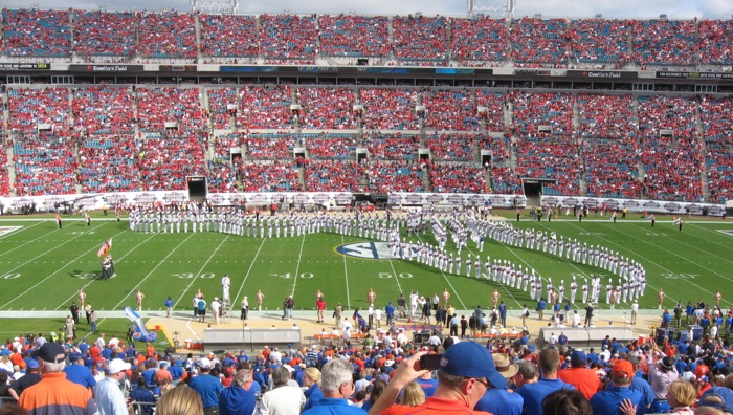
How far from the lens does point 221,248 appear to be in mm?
28141

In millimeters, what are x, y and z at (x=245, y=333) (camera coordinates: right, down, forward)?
(-2828, 2951, 15570)

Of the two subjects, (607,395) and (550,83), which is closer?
(607,395)

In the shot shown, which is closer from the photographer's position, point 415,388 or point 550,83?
point 415,388

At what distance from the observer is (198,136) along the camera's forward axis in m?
45.2

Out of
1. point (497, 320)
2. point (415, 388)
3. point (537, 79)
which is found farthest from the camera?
point (537, 79)

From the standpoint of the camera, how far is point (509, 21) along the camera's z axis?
2190 inches

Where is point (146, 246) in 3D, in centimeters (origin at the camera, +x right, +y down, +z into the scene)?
(-933, 166, 2819)

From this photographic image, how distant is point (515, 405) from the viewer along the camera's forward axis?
4.23 metres

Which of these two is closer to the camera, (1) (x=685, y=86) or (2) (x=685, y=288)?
(2) (x=685, y=288)

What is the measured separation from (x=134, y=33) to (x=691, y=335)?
45734mm

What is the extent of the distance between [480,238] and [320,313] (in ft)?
37.8

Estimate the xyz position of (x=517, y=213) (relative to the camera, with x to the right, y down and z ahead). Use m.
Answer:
(8.19, 0.31, 36.03)

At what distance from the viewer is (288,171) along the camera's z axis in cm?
4294

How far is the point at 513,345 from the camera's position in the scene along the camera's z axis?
15398 millimetres

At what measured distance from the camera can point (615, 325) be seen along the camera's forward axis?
1933 centimetres

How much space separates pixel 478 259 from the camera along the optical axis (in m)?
24.5

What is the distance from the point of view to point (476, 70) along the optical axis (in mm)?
50031

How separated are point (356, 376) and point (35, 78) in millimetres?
45976

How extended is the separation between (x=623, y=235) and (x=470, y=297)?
1452 centimetres

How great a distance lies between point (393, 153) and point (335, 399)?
137ft

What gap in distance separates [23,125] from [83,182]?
7460 millimetres

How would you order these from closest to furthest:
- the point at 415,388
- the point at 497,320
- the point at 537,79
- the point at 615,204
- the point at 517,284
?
1. the point at 415,388
2. the point at 497,320
3. the point at 517,284
4. the point at 615,204
5. the point at 537,79
